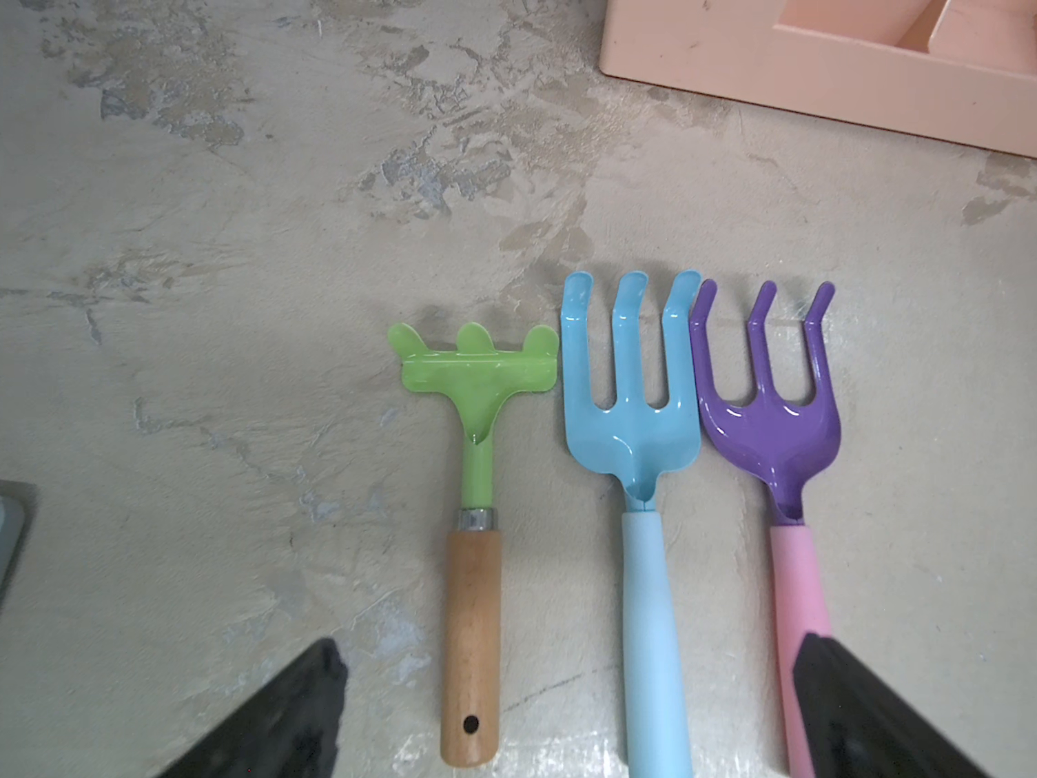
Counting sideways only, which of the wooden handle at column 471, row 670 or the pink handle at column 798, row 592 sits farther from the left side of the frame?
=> The pink handle.
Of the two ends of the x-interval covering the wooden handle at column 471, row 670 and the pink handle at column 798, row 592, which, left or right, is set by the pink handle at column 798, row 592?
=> Right.
